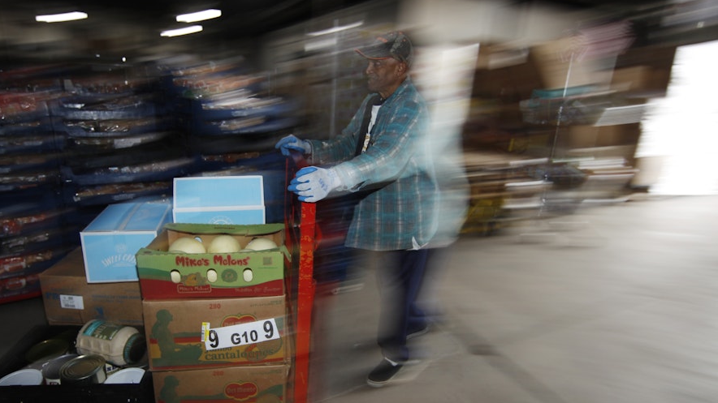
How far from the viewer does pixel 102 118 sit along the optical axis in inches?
107

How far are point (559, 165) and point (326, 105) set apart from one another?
2.86 meters

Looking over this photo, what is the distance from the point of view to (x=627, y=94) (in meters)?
5.69

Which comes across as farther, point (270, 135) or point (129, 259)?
point (270, 135)

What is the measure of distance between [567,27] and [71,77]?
5.95 m

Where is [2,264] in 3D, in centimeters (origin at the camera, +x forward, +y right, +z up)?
(246, -240, -43)

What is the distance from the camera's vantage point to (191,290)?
1252 mm

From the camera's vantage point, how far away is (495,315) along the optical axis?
8.60ft

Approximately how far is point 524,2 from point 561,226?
3037mm

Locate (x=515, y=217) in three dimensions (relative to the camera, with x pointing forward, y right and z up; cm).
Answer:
(427, 182, -19)

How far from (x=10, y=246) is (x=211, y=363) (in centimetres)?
224

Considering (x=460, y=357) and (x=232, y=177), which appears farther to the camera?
(x=460, y=357)

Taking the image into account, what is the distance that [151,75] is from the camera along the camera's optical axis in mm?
3131

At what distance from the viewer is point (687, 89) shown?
5.82m

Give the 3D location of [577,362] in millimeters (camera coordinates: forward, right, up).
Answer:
(2136, 1276, -942)

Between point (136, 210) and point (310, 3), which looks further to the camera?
point (310, 3)

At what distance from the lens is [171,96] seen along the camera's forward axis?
312cm

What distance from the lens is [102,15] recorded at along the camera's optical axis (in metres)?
4.50

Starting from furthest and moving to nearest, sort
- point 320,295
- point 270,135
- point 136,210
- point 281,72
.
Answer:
point 281,72, point 270,135, point 136,210, point 320,295

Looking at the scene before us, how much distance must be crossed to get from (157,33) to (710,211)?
8.83 meters

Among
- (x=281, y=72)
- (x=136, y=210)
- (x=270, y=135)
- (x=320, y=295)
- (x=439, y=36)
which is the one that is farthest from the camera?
(x=281, y=72)

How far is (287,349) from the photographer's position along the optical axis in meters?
1.41

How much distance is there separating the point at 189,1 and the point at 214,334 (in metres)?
5.48
